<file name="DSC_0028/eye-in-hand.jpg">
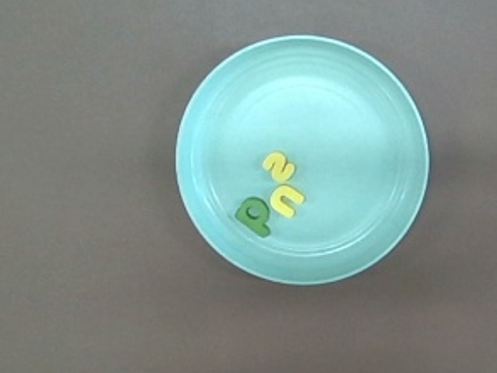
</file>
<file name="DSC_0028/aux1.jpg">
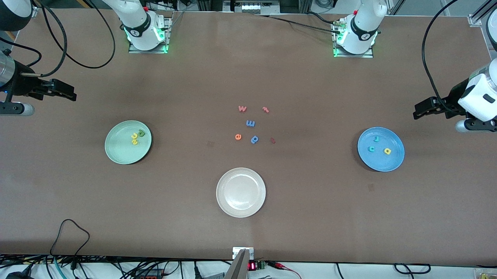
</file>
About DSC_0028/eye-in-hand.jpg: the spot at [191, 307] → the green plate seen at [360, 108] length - 226 mm
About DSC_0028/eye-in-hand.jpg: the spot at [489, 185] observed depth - 520 mm
